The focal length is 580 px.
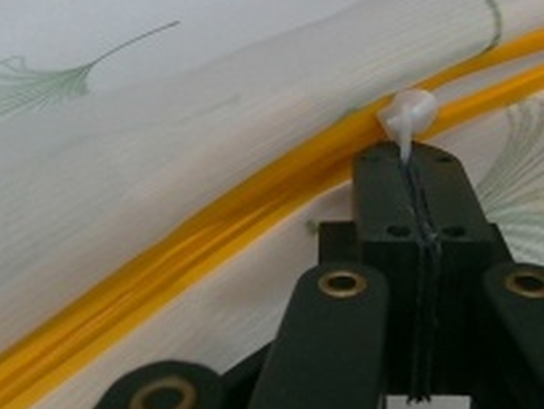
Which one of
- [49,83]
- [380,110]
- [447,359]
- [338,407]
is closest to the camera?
[338,407]

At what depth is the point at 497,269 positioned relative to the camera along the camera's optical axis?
0.226 ft

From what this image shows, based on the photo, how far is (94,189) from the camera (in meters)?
0.092

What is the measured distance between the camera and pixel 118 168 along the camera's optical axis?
92 mm

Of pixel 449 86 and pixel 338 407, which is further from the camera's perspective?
pixel 449 86

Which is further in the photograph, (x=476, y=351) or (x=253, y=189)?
(x=253, y=189)

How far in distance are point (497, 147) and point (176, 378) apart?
7.6 cm

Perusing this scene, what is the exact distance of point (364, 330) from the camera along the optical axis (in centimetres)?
6.1

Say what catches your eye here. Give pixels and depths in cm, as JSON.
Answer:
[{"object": "zipper", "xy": [179, 240], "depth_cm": 9.8}]

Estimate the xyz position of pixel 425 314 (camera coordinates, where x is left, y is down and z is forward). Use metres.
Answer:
(-0.020, 0.014, 0.075)

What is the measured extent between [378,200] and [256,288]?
0.105 feet

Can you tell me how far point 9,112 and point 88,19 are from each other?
0.045m

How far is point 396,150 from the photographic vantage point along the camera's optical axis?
9.8 cm

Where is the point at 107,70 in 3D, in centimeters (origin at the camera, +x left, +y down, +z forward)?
(4.9, -4.1, 17.9)

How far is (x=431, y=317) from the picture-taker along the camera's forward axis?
7.5cm

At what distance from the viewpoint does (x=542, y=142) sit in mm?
110

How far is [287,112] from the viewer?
0.092 meters
